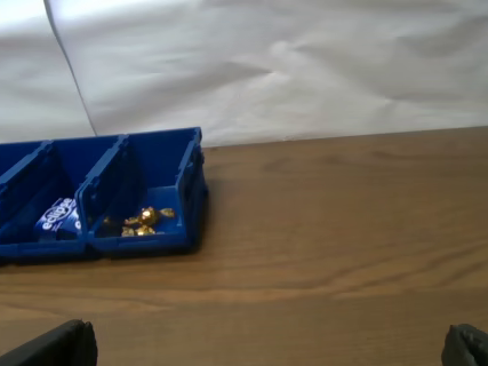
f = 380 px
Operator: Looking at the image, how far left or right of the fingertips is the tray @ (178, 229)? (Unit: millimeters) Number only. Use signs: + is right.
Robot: -98
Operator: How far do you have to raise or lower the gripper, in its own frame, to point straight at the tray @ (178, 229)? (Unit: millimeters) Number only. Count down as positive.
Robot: 119
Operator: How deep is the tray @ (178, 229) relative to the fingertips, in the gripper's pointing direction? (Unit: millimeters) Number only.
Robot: 241
